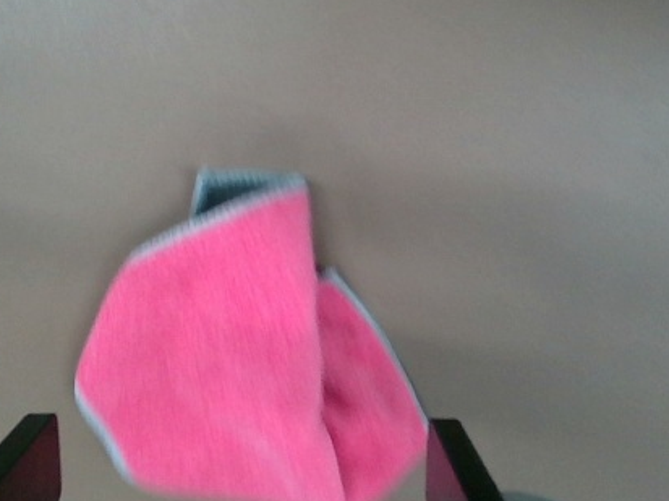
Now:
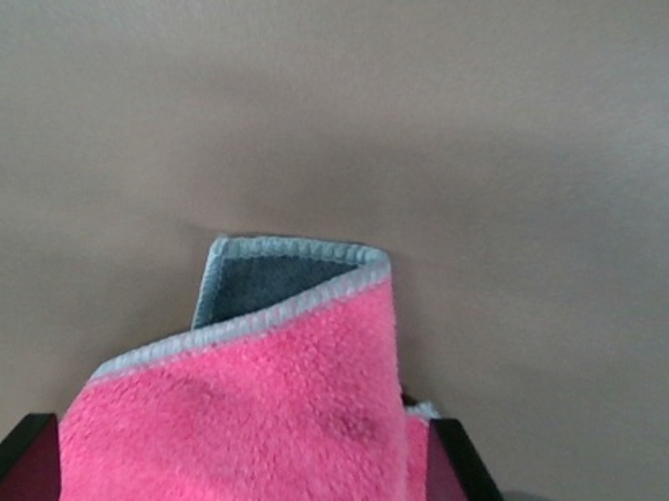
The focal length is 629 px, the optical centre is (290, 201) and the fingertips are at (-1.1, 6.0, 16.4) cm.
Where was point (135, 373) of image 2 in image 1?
[154, 255]
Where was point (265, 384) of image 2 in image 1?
[232, 252]
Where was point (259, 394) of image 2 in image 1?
[230, 259]
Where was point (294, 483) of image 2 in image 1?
[251, 313]
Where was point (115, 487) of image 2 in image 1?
[143, 334]
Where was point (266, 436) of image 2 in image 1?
[234, 285]
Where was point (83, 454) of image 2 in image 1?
[122, 314]
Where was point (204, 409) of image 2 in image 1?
[197, 273]
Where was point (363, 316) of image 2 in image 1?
[290, 211]
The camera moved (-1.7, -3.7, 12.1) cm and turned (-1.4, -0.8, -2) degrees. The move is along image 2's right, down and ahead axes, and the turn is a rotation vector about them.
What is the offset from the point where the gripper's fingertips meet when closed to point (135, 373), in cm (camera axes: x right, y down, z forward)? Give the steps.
In image 1: (154, 255)
Lens distortion: small
Without the rotation = (154, 255) rotated by (1.4, 0.8, 2) degrees = (162, 235)
Parallax in y = 235 - 373 = -138 px
Pixels from centre = 235 - 201 = 34 px
Depth = (focal length * move down - pixels from centre * move ahead) / parallax = (629 * (-3.7) - 34 * 12.1) / (-138) = (-2327.3 - 411.4) / (-138) = -2738.7 / (-138) = 19.8 cm
Right of the camera = (x - centre x) * depth / focal length = (135 - 290) * 19.8 / 629 = -4.9 cm
Down from the camera = (y - centre y) * depth / focal length = (373 - 201) * 19.8 / 629 = 5.4 cm
From the fingertips = (right, down, depth) - fingertips = (-4.9, 5.4, 19.8) - (-1.1, 6.0, 16.4) = (-3.8, -0.6, 3.4) cm
Is that point where the fingertips would close? no
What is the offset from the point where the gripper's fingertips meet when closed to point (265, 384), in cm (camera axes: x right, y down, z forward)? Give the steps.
In image 1: (232, 252)
Lens distortion: small
Without the rotation = (232, 252) rotated by (1.4, 0.8, 2) degrees = (239, 235)
Parallax in y = 235 - 384 = -149 px
Pixels from centre = 235 - 201 = 34 px
Depth = (focal length * move down - pixels from centre * move ahead) / parallax = (629 * (-3.7) - 34 * 12.1) / (-149) = (-2327.3 - 411.4) / (-149) = -2738.7 / (-149) = 18.4 cm
Right of the camera = (x - centre x) * depth / focal length = (265 - 290) * 18.4 / 629 = -0.7 cm
Down from the camera = (y - centre y) * depth / focal length = (384 - 201) * 18.4 / 629 = 5.4 cm
From the fingertips = (right, down, depth) - fingertips = (-0.7, 5.4, 18.4) - (-1.1, 6.0, 16.4) = (0.4, -0.6, 2.0) cm
Is that point where the fingertips would close? no
